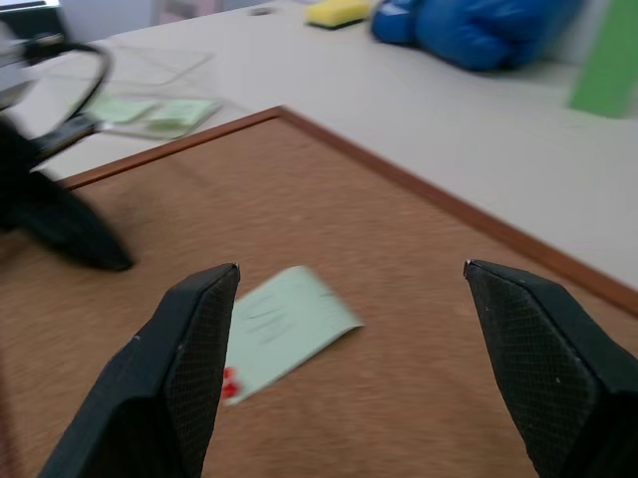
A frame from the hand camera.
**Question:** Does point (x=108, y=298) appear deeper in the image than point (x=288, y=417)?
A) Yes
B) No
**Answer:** A) Yes

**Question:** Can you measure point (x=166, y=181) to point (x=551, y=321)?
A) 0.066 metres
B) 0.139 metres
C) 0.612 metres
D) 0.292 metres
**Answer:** D) 0.292 metres

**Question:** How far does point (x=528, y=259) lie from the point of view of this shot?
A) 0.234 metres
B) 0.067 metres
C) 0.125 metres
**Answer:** A) 0.234 metres

